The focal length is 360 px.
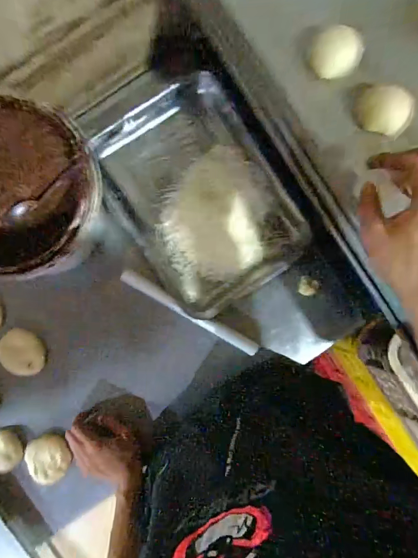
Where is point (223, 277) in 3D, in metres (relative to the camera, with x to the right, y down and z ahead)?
(0.024, 0.001, 0.613)

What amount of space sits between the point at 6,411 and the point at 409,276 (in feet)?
1.992

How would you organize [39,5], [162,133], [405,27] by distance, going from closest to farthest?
[39,5] < [405,27] < [162,133]

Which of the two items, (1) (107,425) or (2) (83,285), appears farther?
(2) (83,285)

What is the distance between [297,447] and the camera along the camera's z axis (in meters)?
0.416

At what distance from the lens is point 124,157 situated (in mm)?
612

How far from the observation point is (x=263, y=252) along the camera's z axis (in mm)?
615

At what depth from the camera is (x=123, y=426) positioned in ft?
1.763

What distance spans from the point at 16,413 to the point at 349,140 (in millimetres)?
638

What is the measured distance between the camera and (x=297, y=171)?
52.1cm

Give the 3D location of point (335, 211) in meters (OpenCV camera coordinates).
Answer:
(0.168, -0.087, 0.505)

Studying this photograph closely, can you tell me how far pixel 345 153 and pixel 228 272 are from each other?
0.240m

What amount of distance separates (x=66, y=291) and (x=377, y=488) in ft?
1.679

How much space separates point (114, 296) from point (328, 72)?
1.459 ft

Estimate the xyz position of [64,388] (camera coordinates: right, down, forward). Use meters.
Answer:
(-0.247, 0.187, 0.581)

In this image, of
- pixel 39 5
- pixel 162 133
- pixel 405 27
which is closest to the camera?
pixel 39 5

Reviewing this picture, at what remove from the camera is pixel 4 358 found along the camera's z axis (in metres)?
0.562

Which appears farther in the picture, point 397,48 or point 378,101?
point 397,48

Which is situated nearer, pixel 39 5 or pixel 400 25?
pixel 39 5

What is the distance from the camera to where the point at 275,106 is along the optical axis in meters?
0.504

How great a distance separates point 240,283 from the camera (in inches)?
24.17

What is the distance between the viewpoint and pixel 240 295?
2.010 ft

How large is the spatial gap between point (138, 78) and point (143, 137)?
12.9 centimetres
